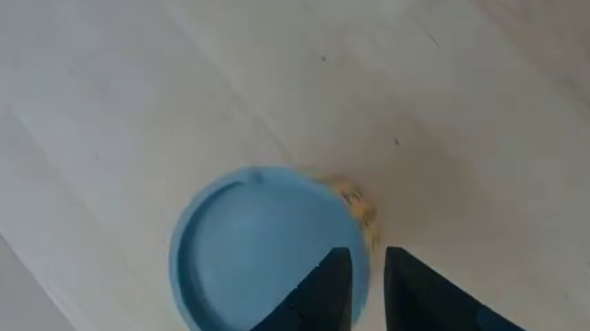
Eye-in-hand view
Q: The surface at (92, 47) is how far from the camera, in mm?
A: Approx. 222 millimeters.
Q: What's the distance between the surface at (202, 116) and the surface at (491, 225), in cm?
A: Approx. 13.4 centimeters.
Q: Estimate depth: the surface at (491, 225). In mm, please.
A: Approx. 174 millimeters.
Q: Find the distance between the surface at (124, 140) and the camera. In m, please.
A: Approx. 0.217 meters.
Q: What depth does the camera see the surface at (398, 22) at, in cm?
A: Approx. 18.5 centimeters.
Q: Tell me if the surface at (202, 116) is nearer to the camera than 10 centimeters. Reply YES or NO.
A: NO.
